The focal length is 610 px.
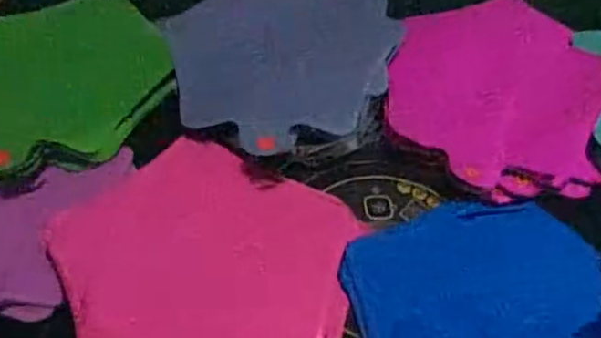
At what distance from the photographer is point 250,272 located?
1.567 ft

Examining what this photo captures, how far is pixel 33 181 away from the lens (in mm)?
521

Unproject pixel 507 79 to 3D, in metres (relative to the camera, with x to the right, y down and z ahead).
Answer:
(0.206, -0.090, 0.639)

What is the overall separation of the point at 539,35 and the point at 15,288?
579mm

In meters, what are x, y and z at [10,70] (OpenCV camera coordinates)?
(-0.296, -0.101, 0.588)

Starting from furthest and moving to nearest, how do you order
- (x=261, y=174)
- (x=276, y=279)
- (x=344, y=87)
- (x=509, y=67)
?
(x=509, y=67) → (x=344, y=87) → (x=261, y=174) → (x=276, y=279)

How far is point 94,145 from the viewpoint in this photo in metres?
0.55

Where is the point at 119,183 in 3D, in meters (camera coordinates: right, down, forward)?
(-0.164, 0.013, 0.534)

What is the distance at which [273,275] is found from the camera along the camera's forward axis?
0.48 metres

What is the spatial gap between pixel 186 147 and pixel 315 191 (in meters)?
0.13

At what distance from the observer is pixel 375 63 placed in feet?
2.02

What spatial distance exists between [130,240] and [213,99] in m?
0.16

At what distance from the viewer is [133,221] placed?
507 millimetres

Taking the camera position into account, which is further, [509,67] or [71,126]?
[509,67]

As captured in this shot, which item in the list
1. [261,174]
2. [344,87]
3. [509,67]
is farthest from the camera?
[509,67]

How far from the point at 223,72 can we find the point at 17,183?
8.77 inches

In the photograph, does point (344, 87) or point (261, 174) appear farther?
point (344, 87)

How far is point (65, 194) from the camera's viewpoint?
1.709ft

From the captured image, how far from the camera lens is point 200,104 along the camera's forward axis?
22.79 inches

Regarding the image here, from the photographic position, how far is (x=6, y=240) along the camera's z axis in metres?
0.48

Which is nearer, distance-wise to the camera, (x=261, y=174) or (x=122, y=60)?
(x=261, y=174)

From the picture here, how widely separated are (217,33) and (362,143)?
0.20m

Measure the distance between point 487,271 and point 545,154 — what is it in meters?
0.14
